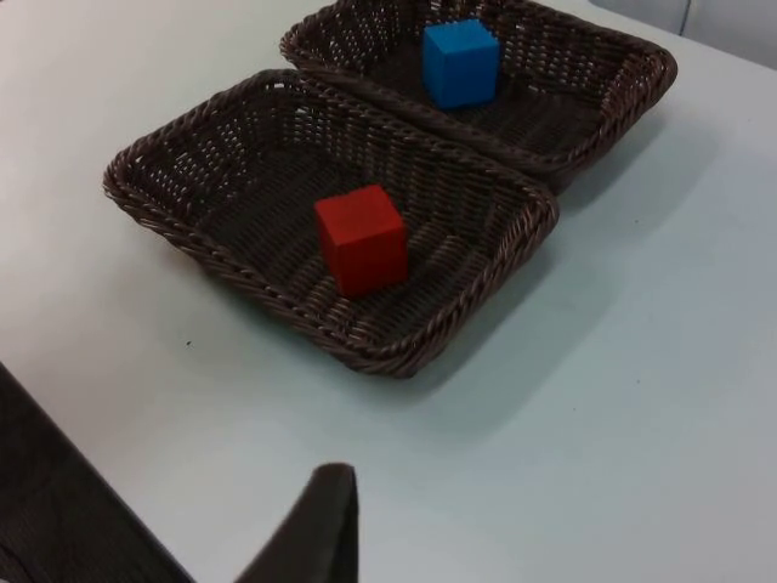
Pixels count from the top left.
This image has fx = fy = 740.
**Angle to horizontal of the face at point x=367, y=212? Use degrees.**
1

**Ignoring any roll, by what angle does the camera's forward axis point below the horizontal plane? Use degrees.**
47

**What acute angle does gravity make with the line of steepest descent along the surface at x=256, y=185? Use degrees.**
90

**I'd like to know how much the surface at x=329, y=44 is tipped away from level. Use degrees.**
72

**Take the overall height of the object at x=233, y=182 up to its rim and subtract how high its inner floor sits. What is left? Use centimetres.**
5

